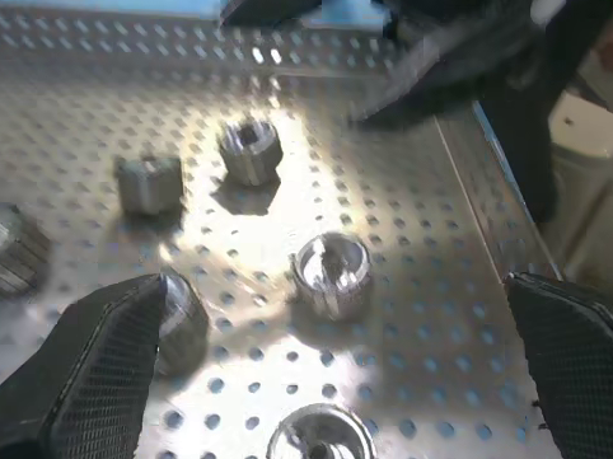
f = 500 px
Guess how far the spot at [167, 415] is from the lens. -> 7.4 inches
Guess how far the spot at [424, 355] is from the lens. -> 8.6 inches
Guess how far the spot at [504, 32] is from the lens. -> 6.4 inches
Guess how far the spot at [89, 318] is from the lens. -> 3.0 inches
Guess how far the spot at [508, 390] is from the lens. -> 8.2 inches
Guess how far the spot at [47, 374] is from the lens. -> 2.5 inches
